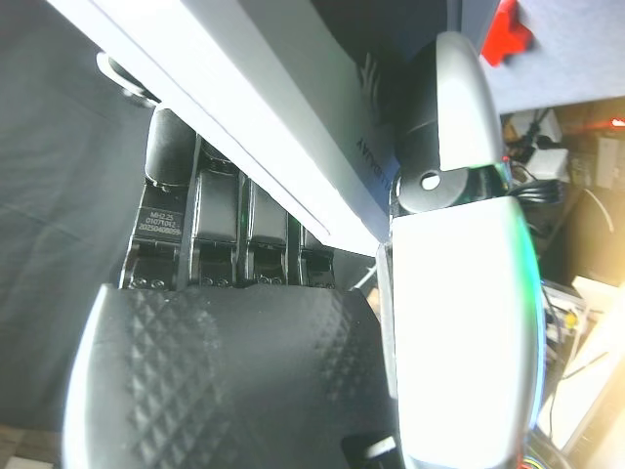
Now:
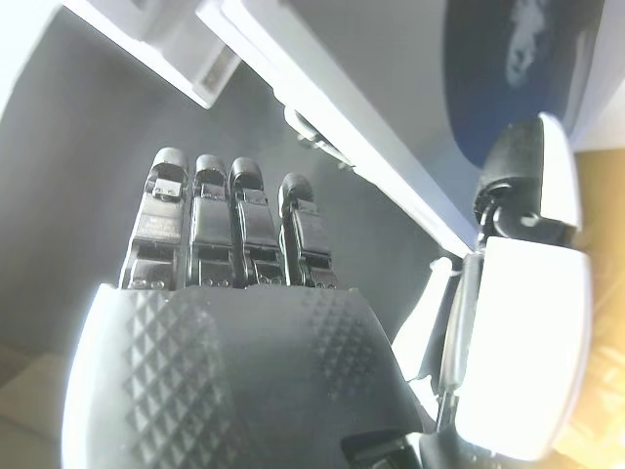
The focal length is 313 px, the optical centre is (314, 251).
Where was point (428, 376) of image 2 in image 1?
hidden
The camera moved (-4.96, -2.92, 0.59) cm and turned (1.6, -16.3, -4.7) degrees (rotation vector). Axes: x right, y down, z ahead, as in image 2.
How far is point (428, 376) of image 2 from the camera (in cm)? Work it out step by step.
In image 1: hidden, so can't triangulate
Depth by eye ~ 47.6 cm
